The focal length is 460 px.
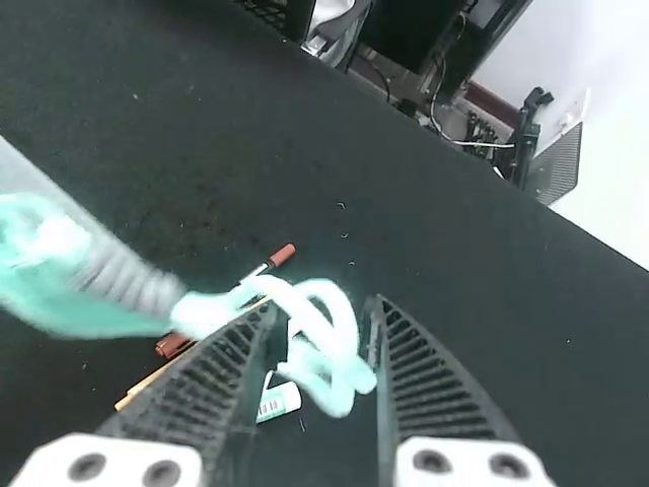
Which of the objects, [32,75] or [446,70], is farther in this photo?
[446,70]

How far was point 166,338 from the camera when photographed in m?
0.34

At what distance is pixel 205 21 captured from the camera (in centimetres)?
51.3

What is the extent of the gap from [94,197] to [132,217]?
0.03 metres

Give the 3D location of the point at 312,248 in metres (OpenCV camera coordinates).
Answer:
(-0.006, 0.010, 0.415)

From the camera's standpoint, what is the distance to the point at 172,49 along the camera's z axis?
0.48 m

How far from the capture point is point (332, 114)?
1.650 ft

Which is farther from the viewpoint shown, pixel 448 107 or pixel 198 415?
pixel 448 107

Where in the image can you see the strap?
(330, 357)

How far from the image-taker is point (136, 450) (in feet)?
0.25

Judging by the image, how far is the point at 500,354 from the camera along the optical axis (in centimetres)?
41.9

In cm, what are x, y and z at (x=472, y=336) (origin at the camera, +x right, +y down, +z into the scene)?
(13.9, 9.0, 42.0)

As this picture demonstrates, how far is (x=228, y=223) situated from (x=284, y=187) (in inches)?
2.70

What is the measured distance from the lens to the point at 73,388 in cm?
31.0

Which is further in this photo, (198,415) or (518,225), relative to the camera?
(518,225)

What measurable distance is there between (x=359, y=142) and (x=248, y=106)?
0.12 metres

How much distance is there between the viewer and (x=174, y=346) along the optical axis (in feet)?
1.11

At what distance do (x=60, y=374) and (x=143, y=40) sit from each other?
337 mm
